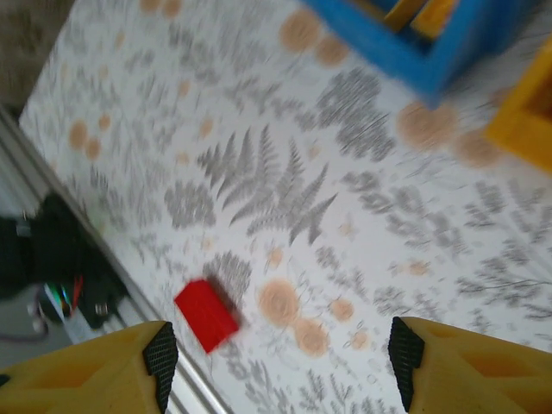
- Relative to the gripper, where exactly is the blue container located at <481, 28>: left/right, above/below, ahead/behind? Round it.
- Move 11 centimetres to the right, 8 centimetres up and 14 centimetres forward.
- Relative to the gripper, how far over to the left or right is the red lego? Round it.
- Roughly 6 centimetres to the left.
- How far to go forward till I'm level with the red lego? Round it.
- That'd be 16 centimetres.
